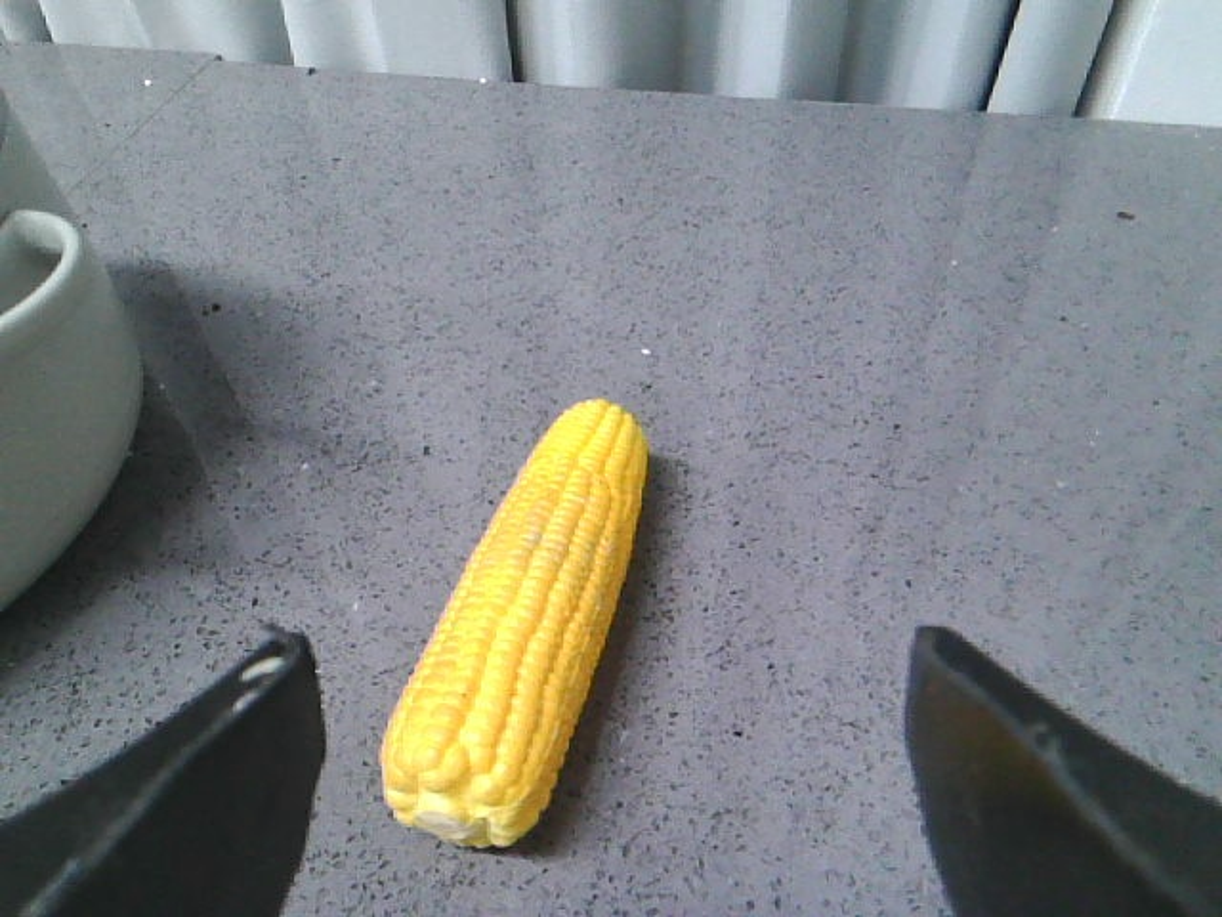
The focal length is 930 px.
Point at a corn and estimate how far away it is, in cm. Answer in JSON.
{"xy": [493, 696], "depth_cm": 24.6}
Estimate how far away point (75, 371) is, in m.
0.303
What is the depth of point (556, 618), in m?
0.267
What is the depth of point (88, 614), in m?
0.325
